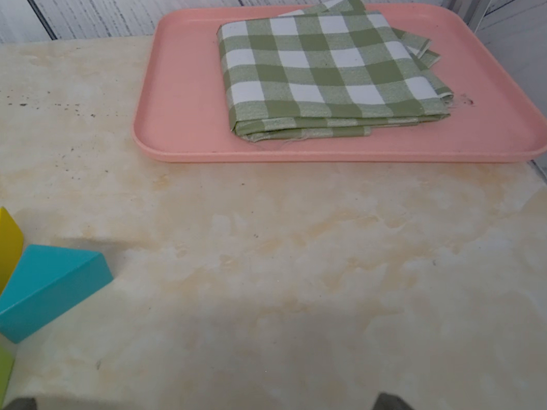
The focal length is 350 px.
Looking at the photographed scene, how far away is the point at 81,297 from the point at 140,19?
30.7 centimetres

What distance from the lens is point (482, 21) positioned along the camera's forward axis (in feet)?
1.285

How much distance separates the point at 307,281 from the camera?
0.199 m

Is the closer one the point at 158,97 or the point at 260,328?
the point at 260,328

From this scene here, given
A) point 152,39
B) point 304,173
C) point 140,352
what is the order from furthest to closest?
point 152,39 → point 304,173 → point 140,352

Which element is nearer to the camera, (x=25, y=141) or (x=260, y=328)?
(x=260, y=328)

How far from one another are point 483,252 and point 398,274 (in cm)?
5.4

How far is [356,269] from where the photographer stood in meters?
0.208

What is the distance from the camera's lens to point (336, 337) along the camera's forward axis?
182 millimetres

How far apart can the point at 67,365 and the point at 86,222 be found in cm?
8.1

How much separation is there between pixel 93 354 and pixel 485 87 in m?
0.344

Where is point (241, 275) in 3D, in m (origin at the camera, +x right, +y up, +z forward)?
(-0.020, -0.037, 0.196)

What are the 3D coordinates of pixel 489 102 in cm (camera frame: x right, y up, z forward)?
(16.4, 7.5, 31.1)

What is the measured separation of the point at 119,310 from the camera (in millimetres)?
173

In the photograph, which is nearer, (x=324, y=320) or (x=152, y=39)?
(x=324, y=320)

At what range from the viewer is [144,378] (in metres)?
0.156

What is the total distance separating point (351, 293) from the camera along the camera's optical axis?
198mm

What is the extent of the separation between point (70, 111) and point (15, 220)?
10.6 centimetres

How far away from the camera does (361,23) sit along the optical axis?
1.123ft

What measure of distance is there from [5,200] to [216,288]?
0.155 m

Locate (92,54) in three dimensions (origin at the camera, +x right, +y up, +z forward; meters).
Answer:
(-0.180, 0.139, 0.318)

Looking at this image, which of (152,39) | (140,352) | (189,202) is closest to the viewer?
(140,352)

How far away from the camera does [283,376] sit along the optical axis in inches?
6.59
